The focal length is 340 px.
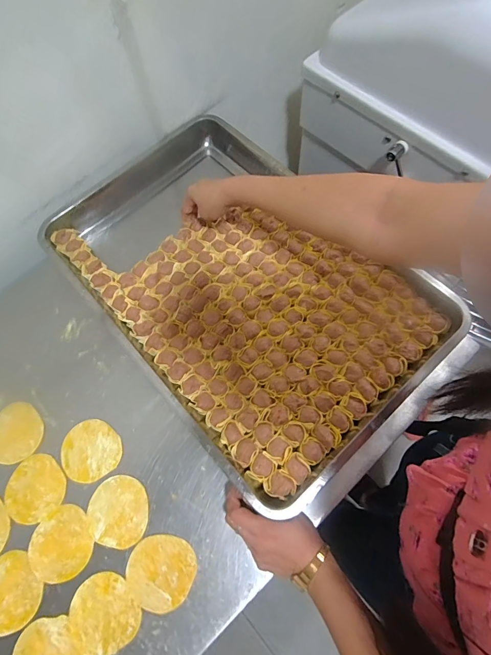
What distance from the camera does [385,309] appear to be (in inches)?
19.57

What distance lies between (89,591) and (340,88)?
2.778ft

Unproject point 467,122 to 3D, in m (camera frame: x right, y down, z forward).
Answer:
(0.321, -0.296, 0.494)

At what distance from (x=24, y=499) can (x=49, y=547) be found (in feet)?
0.237

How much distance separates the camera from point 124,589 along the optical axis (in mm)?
419

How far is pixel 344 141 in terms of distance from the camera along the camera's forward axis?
26.71 inches

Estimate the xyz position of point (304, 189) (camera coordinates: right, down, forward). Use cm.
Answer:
(6.3, -14.8, 36.7)

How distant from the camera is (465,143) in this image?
0.512 metres

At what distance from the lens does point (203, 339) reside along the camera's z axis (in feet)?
1.648

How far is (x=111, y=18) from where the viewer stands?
0.478 m

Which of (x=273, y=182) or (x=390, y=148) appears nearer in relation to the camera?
(x=273, y=182)

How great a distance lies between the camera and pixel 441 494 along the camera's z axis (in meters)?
0.344

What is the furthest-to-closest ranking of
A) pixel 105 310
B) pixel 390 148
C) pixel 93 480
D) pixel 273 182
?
pixel 390 148 > pixel 105 310 > pixel 93 480 > pixel 273 182

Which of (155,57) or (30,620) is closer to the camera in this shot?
(30,620)

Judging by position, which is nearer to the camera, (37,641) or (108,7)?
(37,641)

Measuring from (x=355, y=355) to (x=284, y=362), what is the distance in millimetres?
99

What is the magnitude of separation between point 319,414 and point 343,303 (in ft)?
0.544

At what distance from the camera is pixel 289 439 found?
1.453 ft

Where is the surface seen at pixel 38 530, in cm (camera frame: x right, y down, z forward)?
(-27.0, 26.4, 44.5)

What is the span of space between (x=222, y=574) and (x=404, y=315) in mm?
416

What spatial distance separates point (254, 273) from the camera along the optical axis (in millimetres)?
535

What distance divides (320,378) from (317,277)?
0.157 m

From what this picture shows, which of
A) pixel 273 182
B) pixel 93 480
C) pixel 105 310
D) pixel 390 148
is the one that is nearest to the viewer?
pixel 273 182
